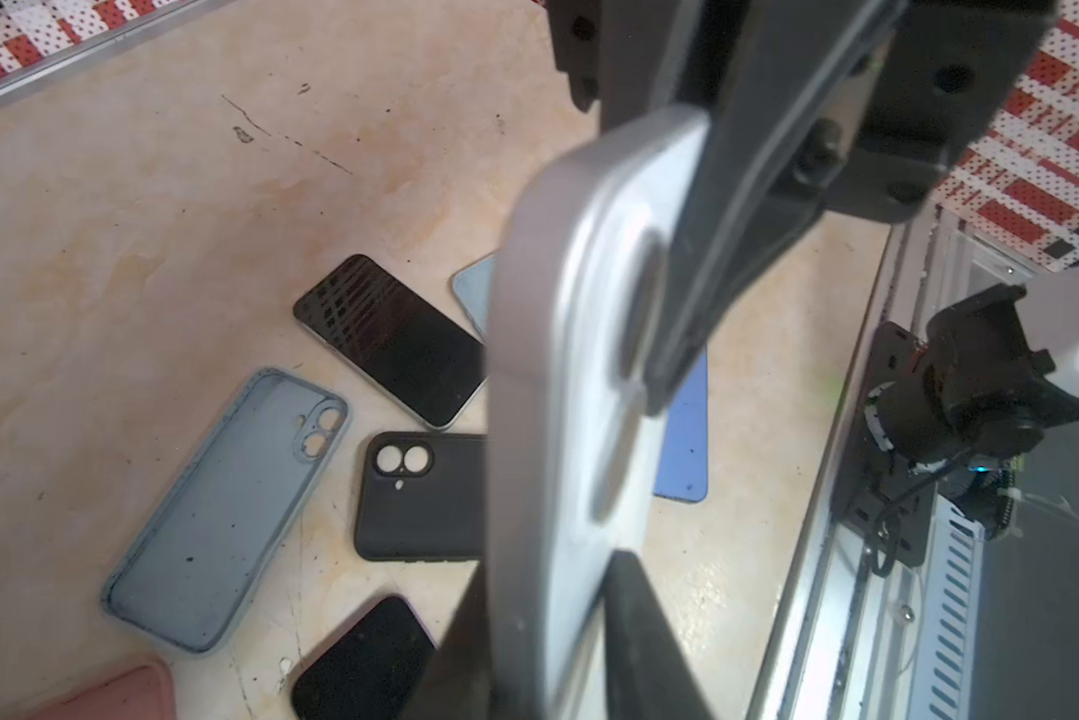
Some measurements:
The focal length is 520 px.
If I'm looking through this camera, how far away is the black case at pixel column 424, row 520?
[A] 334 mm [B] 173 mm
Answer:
[A] 334 mm
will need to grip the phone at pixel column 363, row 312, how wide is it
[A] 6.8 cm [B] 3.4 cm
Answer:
[A] 6.8 cm
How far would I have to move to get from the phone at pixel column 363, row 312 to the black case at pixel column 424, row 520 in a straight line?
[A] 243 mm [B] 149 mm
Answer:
[B] 149 mm
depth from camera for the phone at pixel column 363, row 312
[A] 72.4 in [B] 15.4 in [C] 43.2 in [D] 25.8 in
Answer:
[B] 15.4 in
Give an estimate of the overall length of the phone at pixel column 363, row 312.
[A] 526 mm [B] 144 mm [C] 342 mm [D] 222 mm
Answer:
[B] 144 mm
